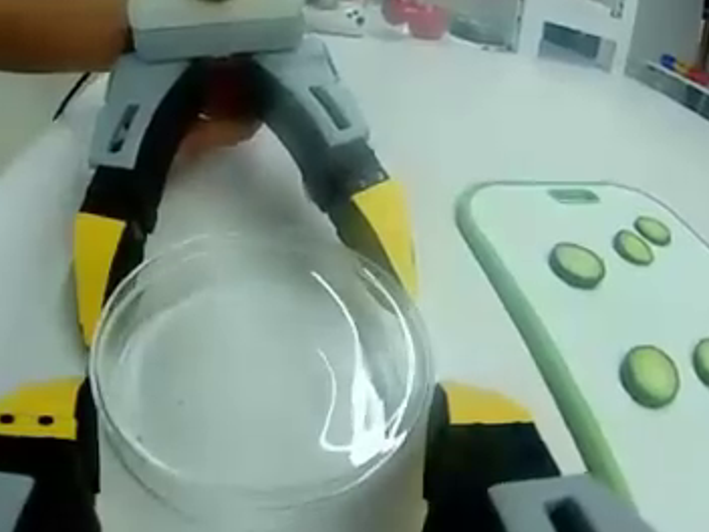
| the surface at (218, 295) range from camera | 15.0 centimeters |
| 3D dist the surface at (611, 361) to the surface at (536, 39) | 84.7 centimeters |
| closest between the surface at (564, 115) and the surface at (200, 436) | the surface at (200, 436) |
